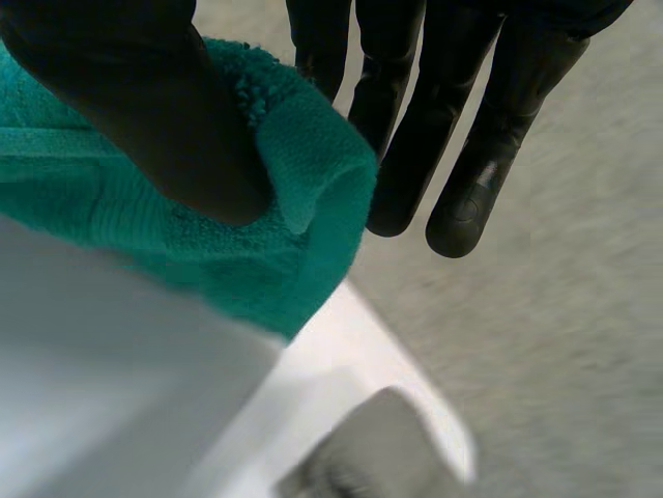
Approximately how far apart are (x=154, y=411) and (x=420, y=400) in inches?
16.64

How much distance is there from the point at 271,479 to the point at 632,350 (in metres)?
0.521

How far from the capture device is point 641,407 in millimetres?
563

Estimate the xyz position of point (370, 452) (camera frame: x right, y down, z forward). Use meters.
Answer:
(0.034, 0.167, 0.328)

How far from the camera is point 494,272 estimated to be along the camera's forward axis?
612 millimetres

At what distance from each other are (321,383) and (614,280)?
424 millimetres

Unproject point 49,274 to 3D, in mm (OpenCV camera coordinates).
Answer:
(-215, 22, 312)

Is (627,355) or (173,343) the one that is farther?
(627,355)

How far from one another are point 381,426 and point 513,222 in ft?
1.200

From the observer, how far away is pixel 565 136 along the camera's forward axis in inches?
21.70

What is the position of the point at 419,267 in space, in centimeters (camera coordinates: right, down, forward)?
(14.6, 3.4, 65.5)

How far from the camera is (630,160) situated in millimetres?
527

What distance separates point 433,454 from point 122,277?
13.98 inches

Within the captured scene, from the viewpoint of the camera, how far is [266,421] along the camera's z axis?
36.7cm

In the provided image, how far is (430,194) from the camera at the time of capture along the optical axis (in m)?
0.631

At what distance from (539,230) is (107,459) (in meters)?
0.570

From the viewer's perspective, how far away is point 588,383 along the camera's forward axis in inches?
23.00

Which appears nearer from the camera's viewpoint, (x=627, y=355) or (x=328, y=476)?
(x=328, y=476)

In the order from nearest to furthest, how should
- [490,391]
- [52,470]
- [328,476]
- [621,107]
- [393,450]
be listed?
[52,470] < [328,476] < [393,450] < [621,107] < [490,391]

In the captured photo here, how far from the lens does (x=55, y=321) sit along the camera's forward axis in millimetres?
293

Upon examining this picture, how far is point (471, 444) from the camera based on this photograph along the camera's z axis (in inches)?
25.87

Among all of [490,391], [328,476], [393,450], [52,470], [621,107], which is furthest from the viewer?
[490,391]

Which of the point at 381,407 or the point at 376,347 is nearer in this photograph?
the point at 381,407
